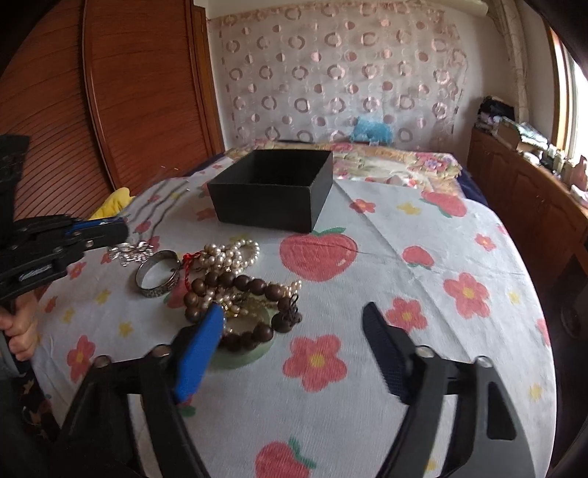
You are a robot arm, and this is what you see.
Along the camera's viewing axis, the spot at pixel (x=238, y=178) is 304 millimetres out.
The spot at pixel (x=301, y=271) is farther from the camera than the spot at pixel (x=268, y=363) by 65 millimetres.
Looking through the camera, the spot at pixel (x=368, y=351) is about 143 millimetres away.
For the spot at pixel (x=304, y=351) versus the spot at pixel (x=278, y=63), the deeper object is the spot at pixel (x=278, y=63).
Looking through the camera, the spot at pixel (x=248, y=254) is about 231 millimetres away.
